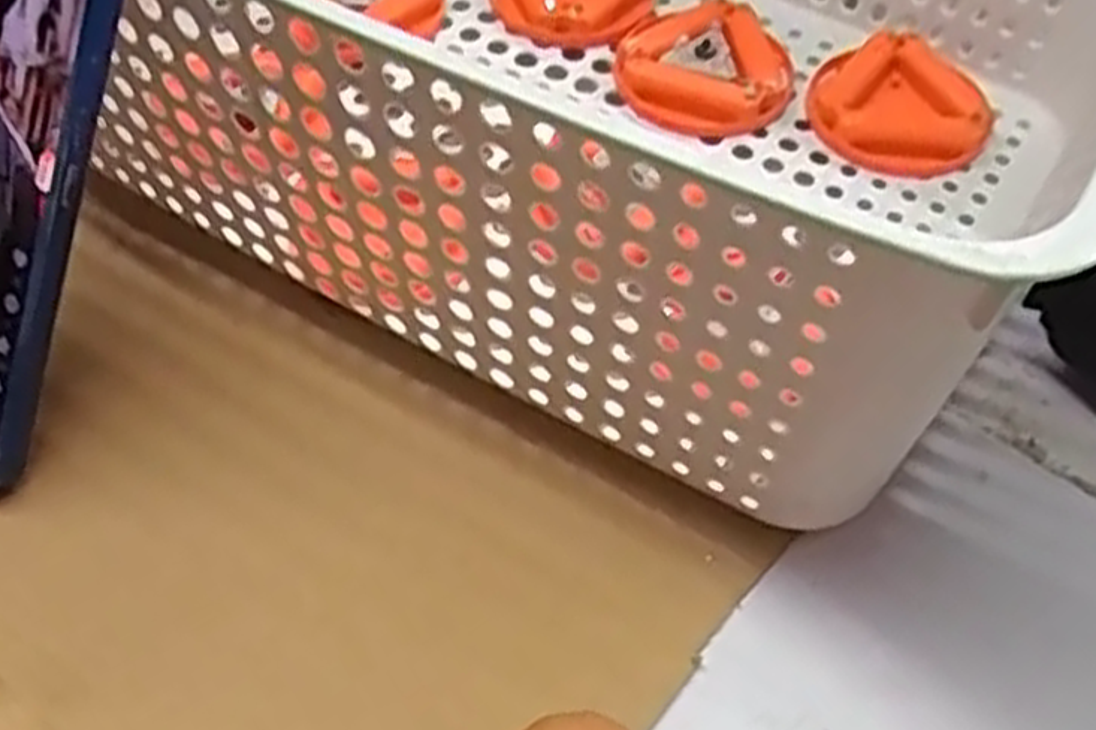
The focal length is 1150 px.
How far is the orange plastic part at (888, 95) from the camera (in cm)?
41.5
